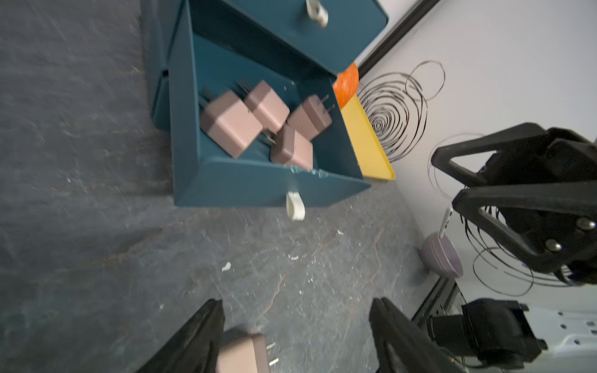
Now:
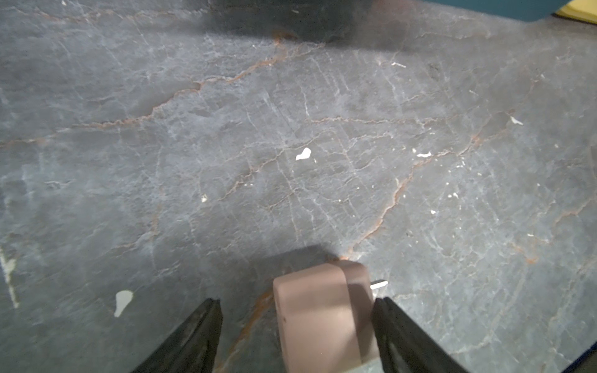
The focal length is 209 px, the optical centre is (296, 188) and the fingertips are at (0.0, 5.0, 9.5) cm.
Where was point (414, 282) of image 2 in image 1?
[291, 339]
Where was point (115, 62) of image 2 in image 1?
[104, 218]
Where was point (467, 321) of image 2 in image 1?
[321, 358]
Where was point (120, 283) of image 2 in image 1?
out of view
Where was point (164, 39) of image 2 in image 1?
[139, 200]
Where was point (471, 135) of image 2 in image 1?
[318, 243]
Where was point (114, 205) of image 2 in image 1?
[95, 322]
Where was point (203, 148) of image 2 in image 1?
[162, 270]
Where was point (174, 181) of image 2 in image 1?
[141, 297]
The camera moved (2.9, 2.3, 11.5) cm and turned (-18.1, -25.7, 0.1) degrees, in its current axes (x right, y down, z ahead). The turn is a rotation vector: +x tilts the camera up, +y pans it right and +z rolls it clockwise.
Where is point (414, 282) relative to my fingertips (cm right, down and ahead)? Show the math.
Same point in image 1: (291, 339)
Lens distortion: small
With the camera's turn undone = (291, 339) rotated by (18.1, 25.7, -0.1) degrees = (384, 263)
Shift in x = 384 - 414 = -30 px
Pixels from centre = 384 - 296 = 88 px
Depth = (focal length · move right - pixels from centre · move ahead) / shift = (209 · 2.9 - 88 · 11.5) / (-30) = (606.1 - 1012) / (-30) = -405.9 / (-30) = 13.5 cm
Right of the camera ≈ 7.6 cm
Down from the camera ≈ 5.7 cm
Offset = (right, down, depth) - fingertips = (7.6, 5.7, 13.5) - (0.0, 5.0, 9.5) = (7.6, 0.7, 4.0) cm
Between the fingers? no
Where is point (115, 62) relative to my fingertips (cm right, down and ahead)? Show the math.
Same point in image 1: (104, 218)
Lens distortion: small
With the camera's turn undone = (104, 218) rotated by (18.1, 25.7, -0.1) degrees = (232, 151)
Shift in x = 232 - 115 = 117 px
Pixels from centre = 232 - 296 = -64 px
Depth = (focal length · move right - pixels from centre · move ahead) / shift = (209 · 2.9 - (-64) · 11.5) / 117 = (606.1 - (-736)) / 117 = 1342.1 / 117 = 11.5 cm
Right of the camera ≈ -10.0 cm
Down from the camera ≈ -6.5 cm
Offset = (right, down, depth) - fingertips = (-10.0, -6.5, 11.5) - (0.0, 5.0, 9.5) = (-10.0, -11.5, 2.0) cm
Between the fingers? no
